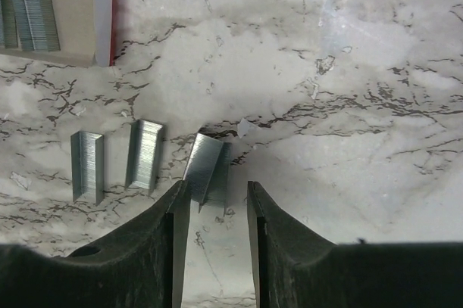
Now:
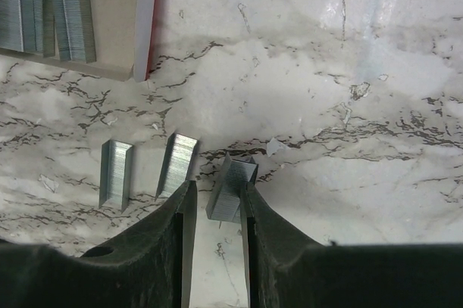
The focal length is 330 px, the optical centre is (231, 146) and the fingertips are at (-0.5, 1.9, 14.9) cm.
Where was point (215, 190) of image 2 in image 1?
[189, 176]
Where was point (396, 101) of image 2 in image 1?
[362, 73]
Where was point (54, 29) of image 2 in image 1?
[14, 20]
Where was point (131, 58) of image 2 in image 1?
[93, 44]
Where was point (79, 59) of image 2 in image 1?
[42, 49]
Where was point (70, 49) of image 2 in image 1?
[33, 39]
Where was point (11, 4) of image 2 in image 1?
out of view
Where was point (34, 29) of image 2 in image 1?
out of view
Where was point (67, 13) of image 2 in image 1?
[27, 2]
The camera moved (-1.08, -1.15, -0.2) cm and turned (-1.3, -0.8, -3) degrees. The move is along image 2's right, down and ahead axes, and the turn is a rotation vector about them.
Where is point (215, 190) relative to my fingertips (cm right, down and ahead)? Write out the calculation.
Match in image 1: (189, 176)
Lens distortion: small
Without the rotation = (189, 176) rotated by (1.3, 0.8, 3) degrees = (192, 166)
Parallax in y = 166 - 190 = -24 px
Pixels from centre = 166 - 146 = 20 px
Depth = (focal length · move down - pixels from centre · move ahead) / parallax = (330 · (-1.15) - 20 · (-0.2)) / (-24) = (-379.5 - (-4)) / (-24) = -375.5 / (-24) = 15.6 cm
Right of the camera = (x - centre x) · depth / focal length = (215 - 231) · 15.6 / 330 = -0.8 cm
Down from the camera = (y - centre y) · depth / focal length = (190 - 146) · 15.6 / 330 = 2.1 cm
From the fingertips = (right, down, depth) - fingertips = (-0.8, 2.1, 15.6) - (-0.5, 1.9, 14.9) = (-0.3, 0.2, 0.7) cm
Would closing now pinch that exact spot? yes
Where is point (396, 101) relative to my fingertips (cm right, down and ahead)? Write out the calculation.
Match in image 1: (362, 73)
Lens distortion: small
Without the rotation = (362, 73) rotated by (1.3, 0.8, 3) degrees = (372, 72)
Parallax in y = 72 - 101 = -29 px
Pixels from centre = 72 - 146 = -74 px
Depth = (focal length · move down - pixels from centre · move ahead) / parallax = (330 · (-1.15) - (-74) · (-0.2)) / (-29) = (-379.5 - 14.8) / (-29) = -394.3 / (-29) = 13.6 cm
Right of the camera = (x - centre x) · depth / focal length = (396 - 231) · 13.6 / 330 = 6.8 cm
Down from the camera = (y - centre y) · depth / focal length = (101 - 146) · 13.6 / 330 = -1.9 cm
From the fingertips = (right, down, depth) - fingertips = (6.8, -1.9, 13.6) - (-0.5, 1.9, 14.9) = (7.3, -3.8, -1.3) cm
Would closing now pinch that exact spot? no
